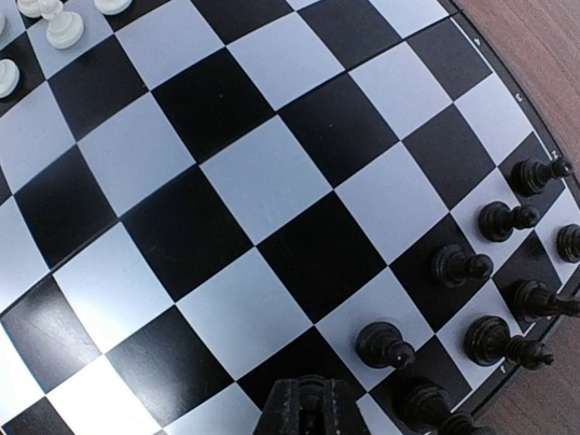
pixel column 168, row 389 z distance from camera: 11 centimeters
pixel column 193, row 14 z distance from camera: 12 centimeters
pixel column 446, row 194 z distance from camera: 13 centimeters
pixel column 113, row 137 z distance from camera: 11 centimeters
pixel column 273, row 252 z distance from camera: 11 centimeters
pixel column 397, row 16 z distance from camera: 13 centimeters
